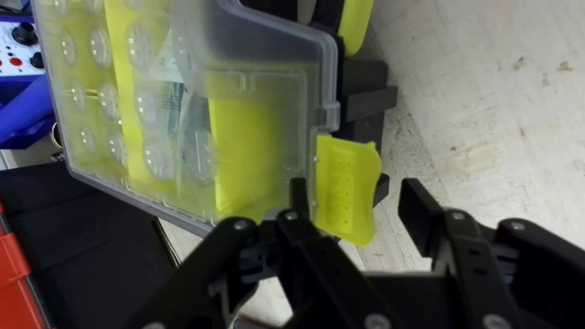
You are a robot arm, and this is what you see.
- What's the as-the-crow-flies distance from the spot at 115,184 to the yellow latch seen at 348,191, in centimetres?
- roughly 23.9 cm
